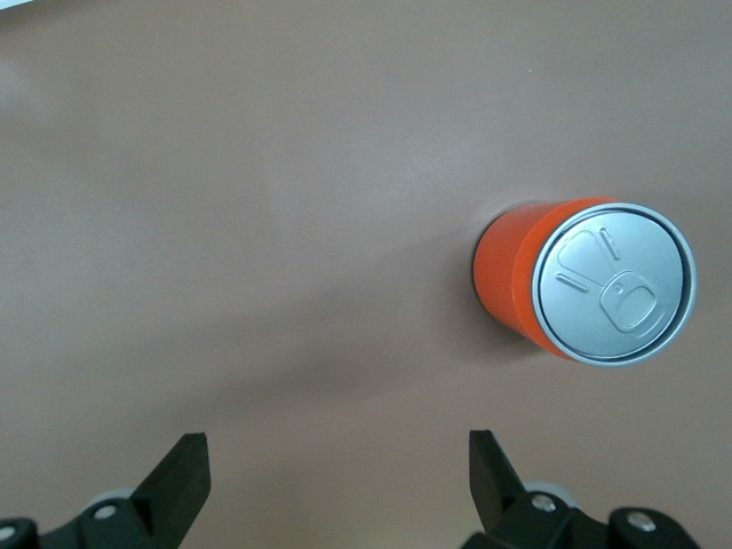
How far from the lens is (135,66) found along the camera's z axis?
0.594 meters

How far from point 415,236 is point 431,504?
1.358 ft

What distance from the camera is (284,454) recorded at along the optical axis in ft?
2.180

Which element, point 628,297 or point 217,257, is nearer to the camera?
point 628,297

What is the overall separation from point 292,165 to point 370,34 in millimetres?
204

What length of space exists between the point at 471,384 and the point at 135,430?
506 mm

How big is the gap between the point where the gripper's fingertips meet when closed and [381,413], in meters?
0.517

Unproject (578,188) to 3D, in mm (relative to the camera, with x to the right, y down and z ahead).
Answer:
(296, -125, 623)

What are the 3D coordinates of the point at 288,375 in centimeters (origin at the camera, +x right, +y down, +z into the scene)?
(-11.7, 14.6, 65.0)

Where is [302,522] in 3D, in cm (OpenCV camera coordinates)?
(-10.2, 38.0, 67.9)

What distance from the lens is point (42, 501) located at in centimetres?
66.6

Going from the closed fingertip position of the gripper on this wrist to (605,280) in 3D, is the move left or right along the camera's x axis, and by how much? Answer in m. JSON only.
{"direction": "right", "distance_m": 0.246}

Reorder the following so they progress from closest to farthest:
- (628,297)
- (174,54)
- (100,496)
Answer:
(628,297)
(174,54)
(100,496)

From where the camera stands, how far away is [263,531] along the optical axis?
680 millimetres

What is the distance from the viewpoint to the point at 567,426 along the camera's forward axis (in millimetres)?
666

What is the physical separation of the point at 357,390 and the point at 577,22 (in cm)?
59.8

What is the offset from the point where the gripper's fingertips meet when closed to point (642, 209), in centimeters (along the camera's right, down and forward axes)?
(27.7, -12.4, 26.4)

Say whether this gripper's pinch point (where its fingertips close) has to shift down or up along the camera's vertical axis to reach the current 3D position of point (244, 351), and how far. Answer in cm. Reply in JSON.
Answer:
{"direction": "down", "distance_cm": 5.0}

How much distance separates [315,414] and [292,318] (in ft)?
0.490

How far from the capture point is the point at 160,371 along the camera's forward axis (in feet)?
2.117

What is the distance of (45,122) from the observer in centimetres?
60.1

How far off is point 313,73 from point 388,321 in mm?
359

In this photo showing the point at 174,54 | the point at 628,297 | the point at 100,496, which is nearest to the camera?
the point at 628,297

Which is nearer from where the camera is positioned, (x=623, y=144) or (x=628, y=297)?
(x=628, y=297)

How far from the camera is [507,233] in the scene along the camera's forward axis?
0.530 metres

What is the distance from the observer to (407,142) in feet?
2.008

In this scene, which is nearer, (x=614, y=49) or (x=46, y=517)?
(x=614, y=49)
